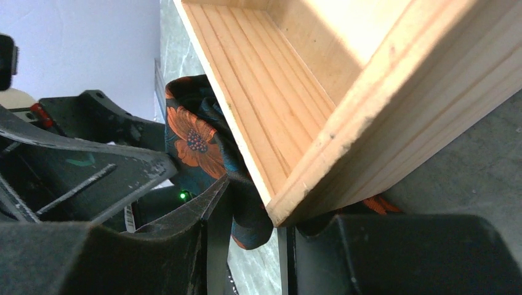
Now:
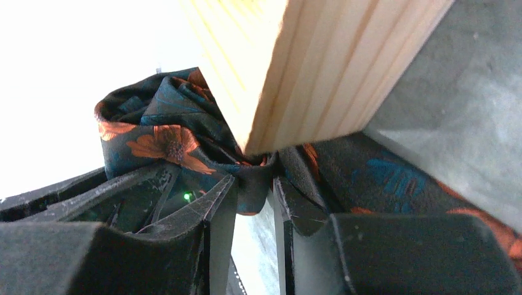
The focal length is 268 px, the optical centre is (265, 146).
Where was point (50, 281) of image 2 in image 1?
on the gripper
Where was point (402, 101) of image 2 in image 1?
[430, 168]
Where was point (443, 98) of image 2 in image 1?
[475, 178]
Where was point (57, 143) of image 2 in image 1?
hidden
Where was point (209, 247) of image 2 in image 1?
on the gripper
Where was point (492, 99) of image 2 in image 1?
out of view
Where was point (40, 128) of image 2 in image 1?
hidden
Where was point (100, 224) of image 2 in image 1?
on the gripper
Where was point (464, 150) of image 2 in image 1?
hidden
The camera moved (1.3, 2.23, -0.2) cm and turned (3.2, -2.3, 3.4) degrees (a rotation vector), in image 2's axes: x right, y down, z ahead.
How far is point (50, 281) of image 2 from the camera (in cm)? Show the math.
In image 1: it moves with the camera, so can't triangulate
Estimated depth ≈ 2.9 cm
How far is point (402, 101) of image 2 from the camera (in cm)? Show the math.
In image 1: (430, 168)
Lens distortion: small
Corrected for the turn = (430, 168) rotated by (-3.2, 2.3, -3.4) degrees = (448, 173)
Shift in y = 173 - 101 = 72 px
Pixels from centre = 173 - 146 = 27 px
Depth = (focal length × move down - pixels from centre × move ahead) / shift = (268 × 2.23 - 27 × (-0.2)) / 72 = (597.64 - (-5.4)) / 72 = 603.04 / 72 = 8.4 cm
